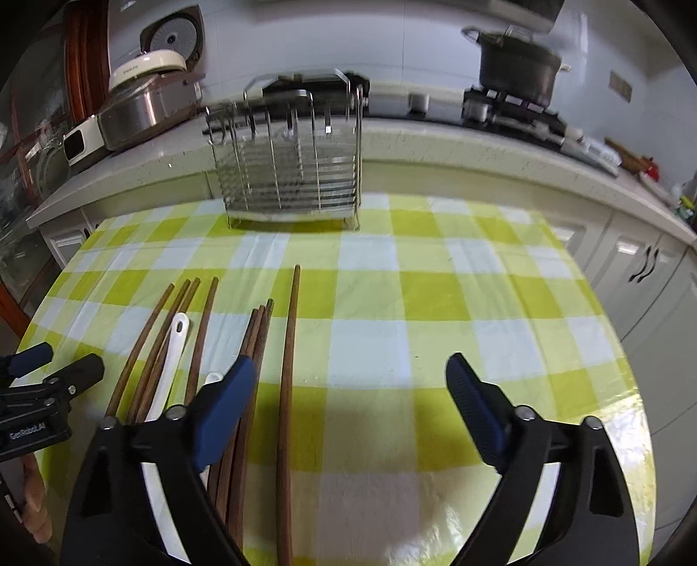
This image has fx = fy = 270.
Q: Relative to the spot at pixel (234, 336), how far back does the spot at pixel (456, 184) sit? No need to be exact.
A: About 0.14 m
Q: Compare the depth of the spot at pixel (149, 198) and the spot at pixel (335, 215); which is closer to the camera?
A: The spot at pixel (335, 215)
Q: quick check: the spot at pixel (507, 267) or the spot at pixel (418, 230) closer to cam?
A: The spot at pixel (507, 267)
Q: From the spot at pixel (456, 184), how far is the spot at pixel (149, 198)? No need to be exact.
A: About 0.50 m
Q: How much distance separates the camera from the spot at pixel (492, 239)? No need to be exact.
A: About 0.29 m
